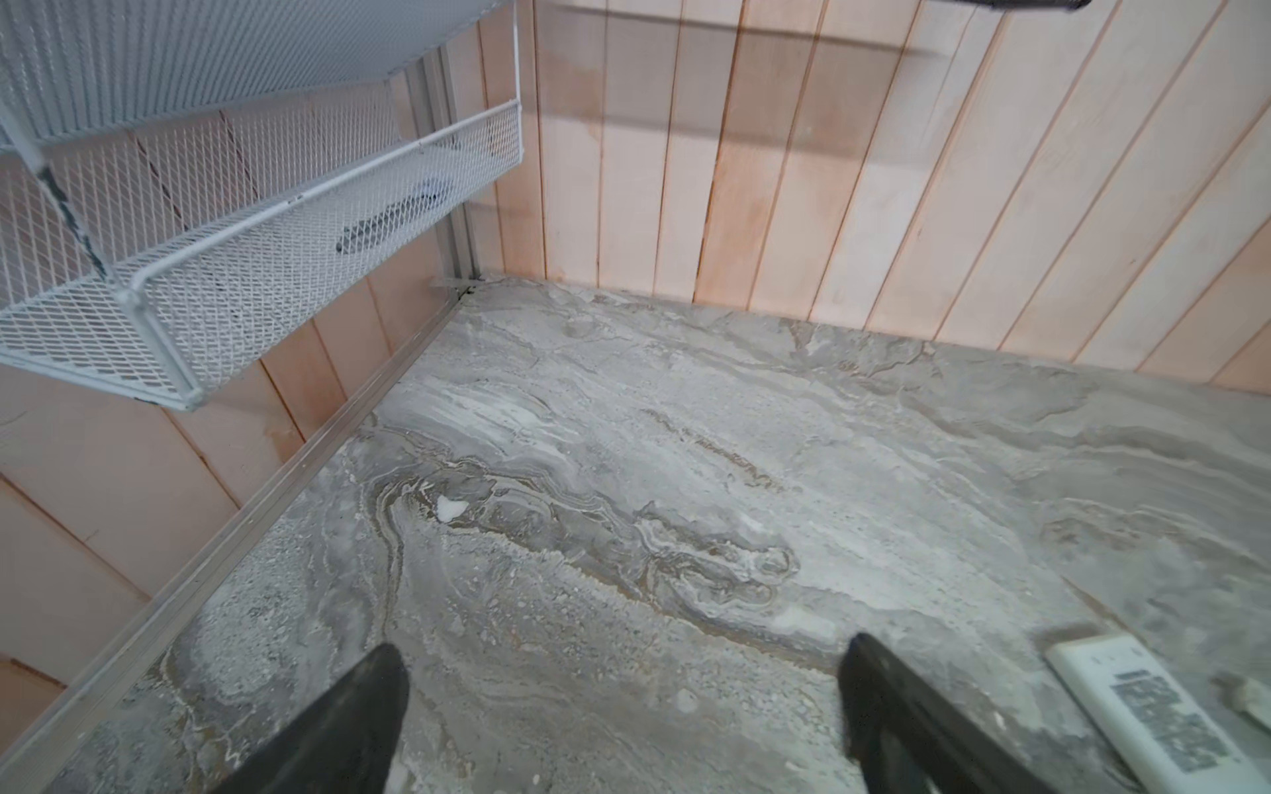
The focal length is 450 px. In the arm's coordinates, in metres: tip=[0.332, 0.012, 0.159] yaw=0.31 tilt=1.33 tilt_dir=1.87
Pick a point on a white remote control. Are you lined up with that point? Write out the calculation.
White remote control: at (1105, 676)
Going straight down, the gripper lands: below the image
Gap right in the image ≈ 0.256 m
Gap up in the image ≈ 0.050 m
Image right, in the arm's axes = (cos(yaw), sin(yaw)) = (cos(0.31), sin(0.31)) = (0.952, 0.305)
Image up, in the arm's axes = (-sin(yaw), cos(yaw)) = (-0.305, 0.952)
Move = gap right × image right + gap up × image up = 0.256 × (0.952, 0.305) + 0.050 × (-0.305, 0.952) = (0.228, 0.126) m
New position = tip + move = (0.332, 0.012) + (0.228, 0.126) = (0.560, 0.138) m
Distance to move = √(0.228² + 0.126²) = 0.260 m
Lined up (within 0.02 m)? 0.260 ≥ 0.02, so no
